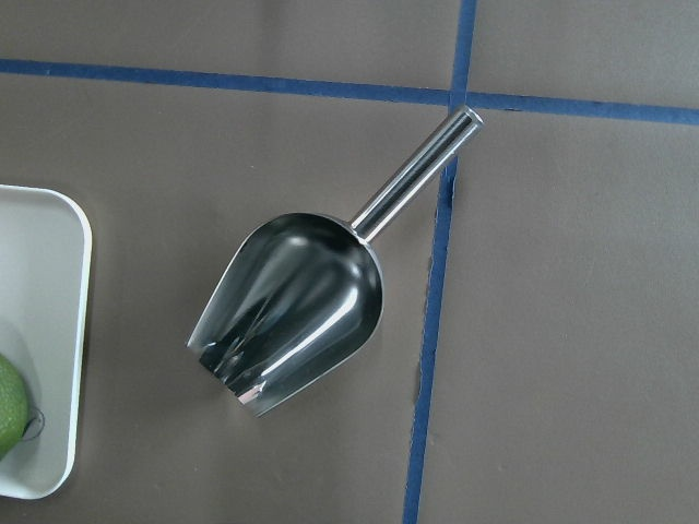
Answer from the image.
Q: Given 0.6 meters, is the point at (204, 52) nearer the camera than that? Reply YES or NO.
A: YES
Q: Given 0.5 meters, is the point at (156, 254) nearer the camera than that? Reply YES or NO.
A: YES
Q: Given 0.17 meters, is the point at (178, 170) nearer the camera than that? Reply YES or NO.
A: NO
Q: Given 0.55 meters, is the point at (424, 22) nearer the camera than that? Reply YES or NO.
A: YES
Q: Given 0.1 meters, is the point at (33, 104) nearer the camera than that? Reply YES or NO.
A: NO
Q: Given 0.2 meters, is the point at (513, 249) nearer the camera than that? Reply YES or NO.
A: NO
